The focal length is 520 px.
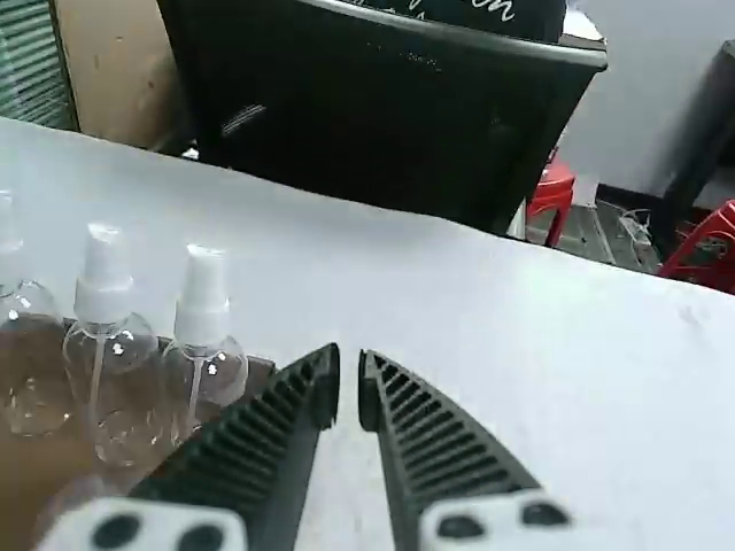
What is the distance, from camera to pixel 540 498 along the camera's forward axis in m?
0.077

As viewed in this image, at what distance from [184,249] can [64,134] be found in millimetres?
199

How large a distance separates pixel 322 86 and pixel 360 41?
0.069 metres

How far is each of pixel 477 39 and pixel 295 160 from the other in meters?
0.253

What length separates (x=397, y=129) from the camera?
0.546 metres

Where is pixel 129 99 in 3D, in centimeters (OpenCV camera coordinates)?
(-53.6, -37.8, 111.1)

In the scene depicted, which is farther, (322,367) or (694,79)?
(694,79)

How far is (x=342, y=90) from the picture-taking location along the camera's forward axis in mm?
532

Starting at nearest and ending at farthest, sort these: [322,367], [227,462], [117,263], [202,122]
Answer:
[227,462] < [322,367] < [117,263] < [202,122]

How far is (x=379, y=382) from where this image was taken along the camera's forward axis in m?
0.116

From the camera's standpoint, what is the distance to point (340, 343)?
0.370 m

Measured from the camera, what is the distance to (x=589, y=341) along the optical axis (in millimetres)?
421

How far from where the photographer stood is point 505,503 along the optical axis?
0.076 meters

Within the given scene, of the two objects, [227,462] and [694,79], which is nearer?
[227,462]

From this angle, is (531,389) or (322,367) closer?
(322,367)

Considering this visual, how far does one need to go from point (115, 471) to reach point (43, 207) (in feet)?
0.817

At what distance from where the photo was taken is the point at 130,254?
0.396 meters

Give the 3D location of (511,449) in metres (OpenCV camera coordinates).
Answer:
(0.084, 0.112, 0.334)

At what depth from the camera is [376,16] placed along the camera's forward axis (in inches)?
18.43

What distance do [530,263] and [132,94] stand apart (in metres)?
1.001

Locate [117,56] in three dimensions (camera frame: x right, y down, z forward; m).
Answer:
(-0.527, -0.440, 1.042)

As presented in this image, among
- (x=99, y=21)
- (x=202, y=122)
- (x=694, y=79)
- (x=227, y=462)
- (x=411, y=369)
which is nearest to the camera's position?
(x=227, y=462)

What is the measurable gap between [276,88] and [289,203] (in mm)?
157
